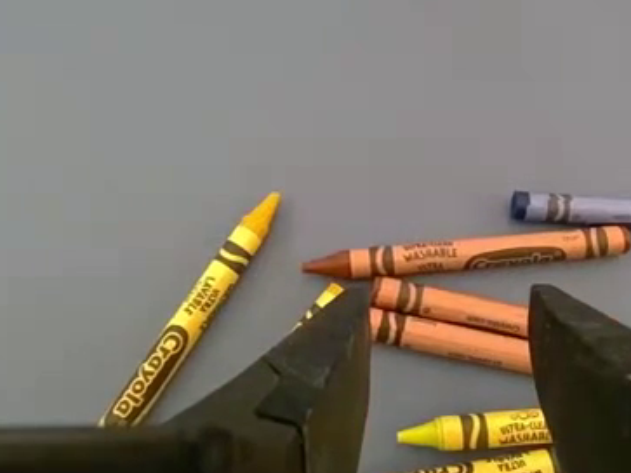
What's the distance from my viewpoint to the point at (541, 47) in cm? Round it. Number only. 18
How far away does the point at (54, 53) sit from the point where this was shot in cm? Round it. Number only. 19
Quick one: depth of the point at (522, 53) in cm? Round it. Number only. 18
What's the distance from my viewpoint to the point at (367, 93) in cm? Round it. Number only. 18
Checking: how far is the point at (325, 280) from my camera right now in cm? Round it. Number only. 16
